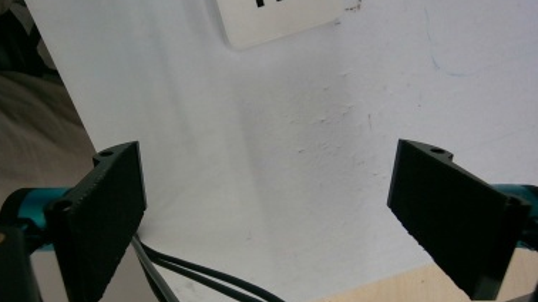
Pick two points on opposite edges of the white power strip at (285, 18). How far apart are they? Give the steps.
Actual size ≈ 8.0 cm
Edges: (222, 18), (333, 18)
Size in the image = 333 − 222 = 111 px
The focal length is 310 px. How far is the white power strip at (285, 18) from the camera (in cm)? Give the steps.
Depth = focal length × actual size ÷ size in the image = 310 × 8.0 ÷ 111 = 22.3 cm
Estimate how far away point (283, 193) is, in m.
0.294
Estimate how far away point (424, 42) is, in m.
0.264
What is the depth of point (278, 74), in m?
0.260
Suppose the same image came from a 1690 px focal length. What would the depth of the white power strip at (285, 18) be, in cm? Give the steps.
Depth = focal length × actual size ÷ size in the image = 1690 × 8.0 ÷ 111 = 121.8 cm
